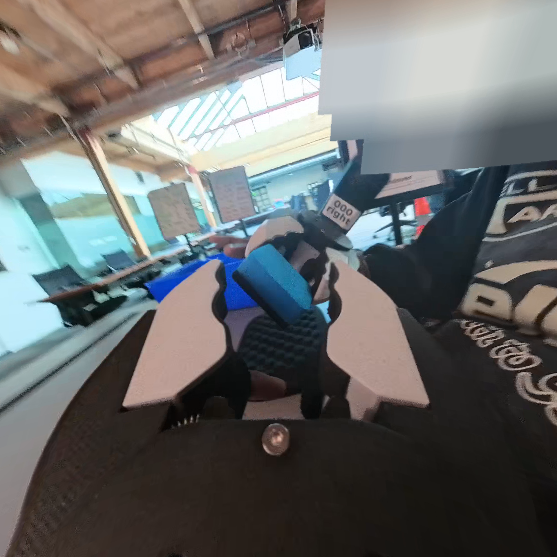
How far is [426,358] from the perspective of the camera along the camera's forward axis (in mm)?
71

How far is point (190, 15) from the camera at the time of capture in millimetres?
2655

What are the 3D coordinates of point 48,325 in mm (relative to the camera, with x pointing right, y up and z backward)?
(-4248, -871, -4318)

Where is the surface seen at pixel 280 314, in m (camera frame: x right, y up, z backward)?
(0.002, -0.022, -0.144)

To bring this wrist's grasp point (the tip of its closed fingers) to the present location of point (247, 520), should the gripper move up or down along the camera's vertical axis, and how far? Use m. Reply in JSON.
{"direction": "down", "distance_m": 0.050}

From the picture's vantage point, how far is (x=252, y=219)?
304.0 centimetres

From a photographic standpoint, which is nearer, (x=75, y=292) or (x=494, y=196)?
(x=494, y=196)

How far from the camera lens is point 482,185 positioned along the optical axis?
295mm

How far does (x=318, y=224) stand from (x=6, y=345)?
5.651 meters

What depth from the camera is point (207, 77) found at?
3.572 metres

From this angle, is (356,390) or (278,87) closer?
(356,390)

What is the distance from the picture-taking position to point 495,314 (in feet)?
0.740

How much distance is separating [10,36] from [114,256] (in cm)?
261.9

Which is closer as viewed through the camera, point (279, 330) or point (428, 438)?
point (428, 438)

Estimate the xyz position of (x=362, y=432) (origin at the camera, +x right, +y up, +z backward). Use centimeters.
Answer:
(1.8, -3.3, -5.0)

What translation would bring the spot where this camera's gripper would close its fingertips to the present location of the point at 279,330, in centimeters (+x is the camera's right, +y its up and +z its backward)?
(0.2, -8.2, -18.3)

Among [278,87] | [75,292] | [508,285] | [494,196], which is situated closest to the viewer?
[508,285]

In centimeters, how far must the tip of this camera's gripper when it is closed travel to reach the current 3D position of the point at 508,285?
22.0

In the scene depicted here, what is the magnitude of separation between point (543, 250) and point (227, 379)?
0.875 ft

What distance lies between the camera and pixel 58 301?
2.165 meters

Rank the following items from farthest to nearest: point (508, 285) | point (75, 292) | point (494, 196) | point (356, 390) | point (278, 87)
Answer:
point (278, 87)
point (75, 292)
point (494, 196)
point (508, 285)
point (356, 390)

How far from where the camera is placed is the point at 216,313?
0.089 m

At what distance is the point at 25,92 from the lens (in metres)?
3.086

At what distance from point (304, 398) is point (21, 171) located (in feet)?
20.926

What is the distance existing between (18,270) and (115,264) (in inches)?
81.48

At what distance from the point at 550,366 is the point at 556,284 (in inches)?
2.40

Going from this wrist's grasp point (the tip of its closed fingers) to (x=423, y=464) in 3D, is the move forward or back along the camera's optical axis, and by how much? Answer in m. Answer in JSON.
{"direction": "back", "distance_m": 0.098}
